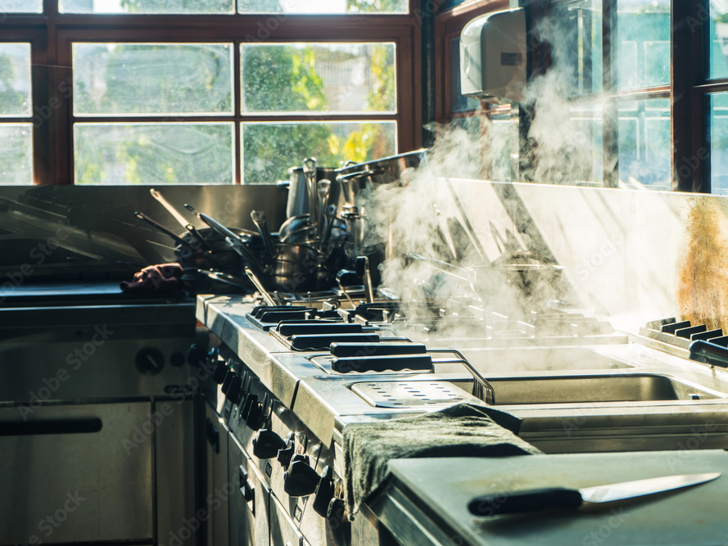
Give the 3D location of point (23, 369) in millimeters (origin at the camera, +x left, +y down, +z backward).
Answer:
(1142, 324, -2896)

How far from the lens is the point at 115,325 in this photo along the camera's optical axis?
2.89 meters

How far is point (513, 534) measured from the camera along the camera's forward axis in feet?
2.46

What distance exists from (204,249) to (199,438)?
2.34 feet

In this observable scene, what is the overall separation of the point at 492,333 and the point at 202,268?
150cm

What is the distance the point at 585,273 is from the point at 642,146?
0.56 m

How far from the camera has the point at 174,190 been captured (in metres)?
3.82

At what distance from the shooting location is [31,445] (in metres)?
2.91

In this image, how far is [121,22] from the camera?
387 centimetres

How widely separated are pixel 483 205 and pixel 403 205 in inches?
18.8

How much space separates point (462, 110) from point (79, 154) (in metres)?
1.74

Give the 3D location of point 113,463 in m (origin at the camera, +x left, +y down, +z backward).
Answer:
(0.85, 0.65, -2.94)

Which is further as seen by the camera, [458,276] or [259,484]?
[458,276]

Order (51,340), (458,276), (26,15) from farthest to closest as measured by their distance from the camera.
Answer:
(26,15) → (51,340) → (458,276)

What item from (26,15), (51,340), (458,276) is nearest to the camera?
(458,276)

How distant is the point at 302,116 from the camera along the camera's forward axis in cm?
404

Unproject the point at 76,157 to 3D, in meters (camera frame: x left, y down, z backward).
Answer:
(1.30, -0.52, -3.90)

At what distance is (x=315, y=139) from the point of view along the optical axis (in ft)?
13.3

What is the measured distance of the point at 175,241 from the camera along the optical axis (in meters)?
3.47

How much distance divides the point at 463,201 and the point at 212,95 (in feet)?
5.46

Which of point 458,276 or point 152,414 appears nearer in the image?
point 458,276

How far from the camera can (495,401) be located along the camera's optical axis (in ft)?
5.26

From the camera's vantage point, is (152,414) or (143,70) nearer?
(152,414)
